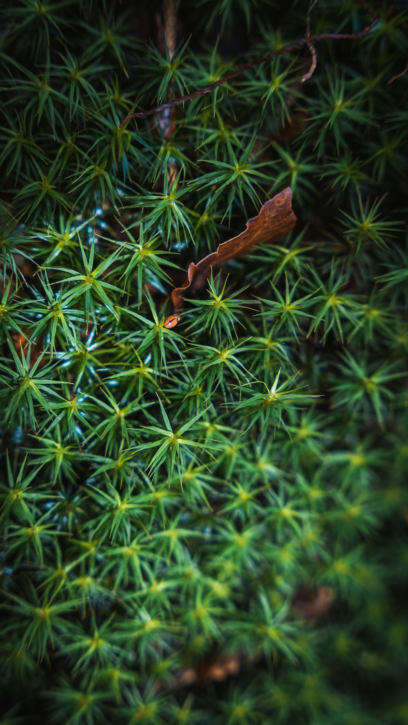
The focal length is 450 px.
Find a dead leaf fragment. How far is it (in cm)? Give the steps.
Pixel: (244, 243)
Edge pixels: (171, 298), (290, 204)
Apparent size = sqrt((290 - 171)^2 + (298 - 204)^2) = 152 px
True size ≈ 3.2 cm
Distance from the camera = focal length * true size / apparent size = 450 * 3.2 / 152 = 9.5 cm
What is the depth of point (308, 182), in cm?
10.5
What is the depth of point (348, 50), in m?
0.10
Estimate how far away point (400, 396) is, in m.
0.12
